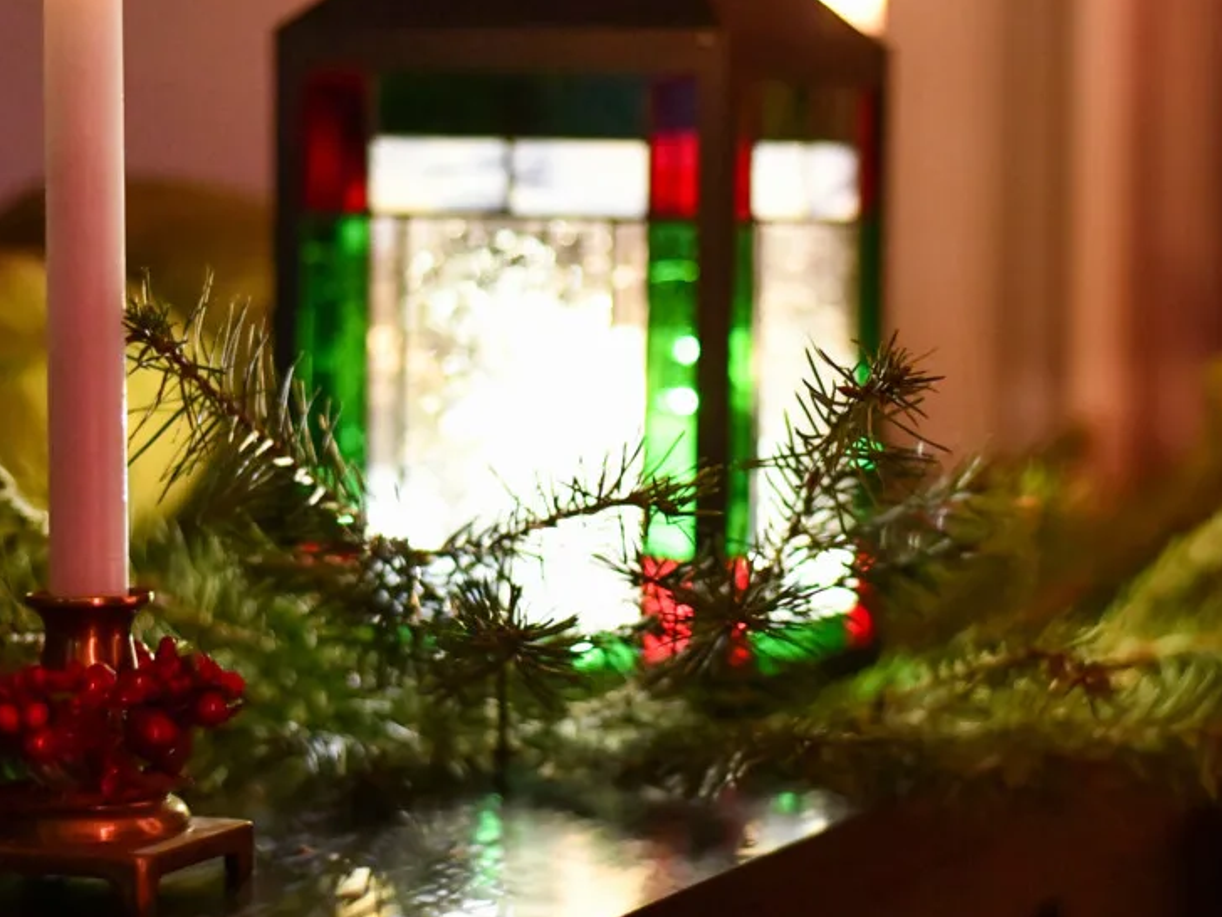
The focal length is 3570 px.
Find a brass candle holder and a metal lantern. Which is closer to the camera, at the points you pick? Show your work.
Brass candle holder: at (81, 815), depth ≈ 95.4 cm
Metal lantern: at (573, 170), depth ≈ 113.3 cm
Depths: 95.4 < 113.3
Closer: brass candle holder
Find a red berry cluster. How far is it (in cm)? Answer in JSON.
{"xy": [52, 724], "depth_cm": 94.2}
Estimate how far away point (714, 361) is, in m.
1.112
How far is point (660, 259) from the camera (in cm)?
112.6
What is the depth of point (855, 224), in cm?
120.6
